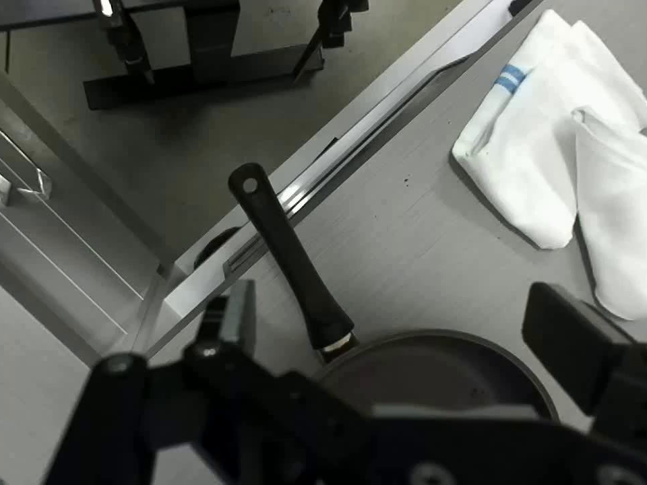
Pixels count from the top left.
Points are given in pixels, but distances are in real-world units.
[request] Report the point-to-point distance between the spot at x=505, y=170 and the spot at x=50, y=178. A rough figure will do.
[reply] ~88 cm
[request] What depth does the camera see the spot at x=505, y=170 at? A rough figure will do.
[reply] ~50 cm
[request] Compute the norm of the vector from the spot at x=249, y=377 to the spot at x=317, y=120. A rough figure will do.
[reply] ~133 cm
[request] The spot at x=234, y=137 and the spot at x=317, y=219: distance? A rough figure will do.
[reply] ~92 cm
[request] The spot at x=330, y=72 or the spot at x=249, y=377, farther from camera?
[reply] The spot at x=330, y=72
